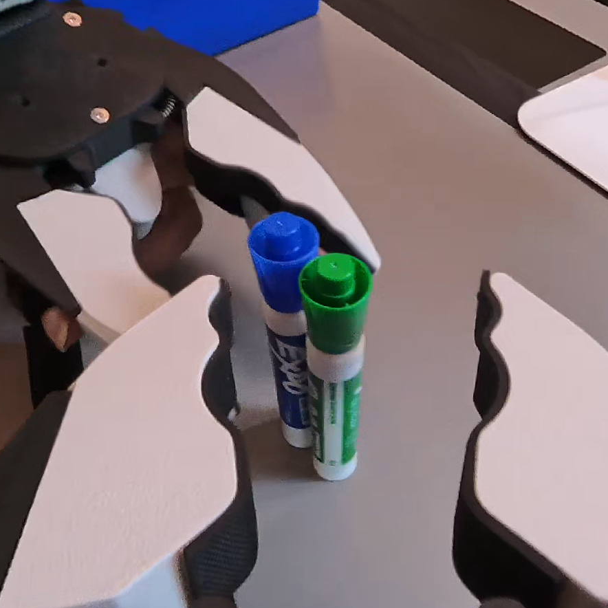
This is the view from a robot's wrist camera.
Question: Say the depth of the surface at 538,492.
A. 29.1cm
B. 14.3cm
C. 7.0cm
Answer: C

Question: From where the camera stands, is the surface at 100,20 or the surface at 299,317 closer?
A. the surface at 299,317
B. the surface at 100,20
Answer: A

Question: How much distance lies between the surface at 100,20 and the surface at 587,579, point to point?
A. 22.6cm
B. 40.2cm
Answer: A

Question: Depth estimate for the surface at 587,579, please.
A. 6.0cm
B. 3.6cm
C. 10.0cm
Answer: A

Question: Please report the distance between the lens and the surface at 206,385.
A. 5.6cm
B. 3.3cm
C. 9.5cm
D. 16.1cm
Answer: C

Question: Determine the distance from the surface at 206,385 to the surface at 299,317.
A. 11.4cm
B. 4.3cm
C. 7.0cm
D. 18.8cm
Answer: C

